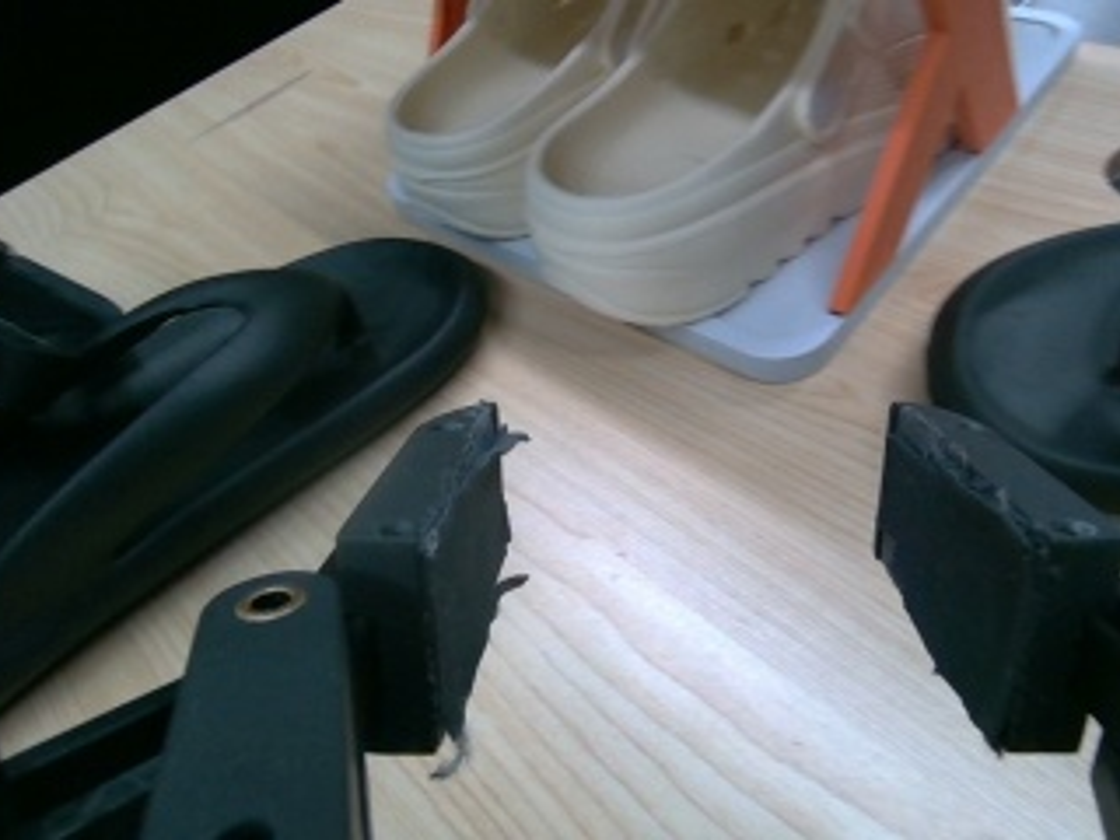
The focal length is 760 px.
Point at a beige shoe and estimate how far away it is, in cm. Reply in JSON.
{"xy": [673, 225], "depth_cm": 24.5}
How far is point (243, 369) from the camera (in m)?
0.236
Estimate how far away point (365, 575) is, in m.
0.071
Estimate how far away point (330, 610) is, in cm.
6.7
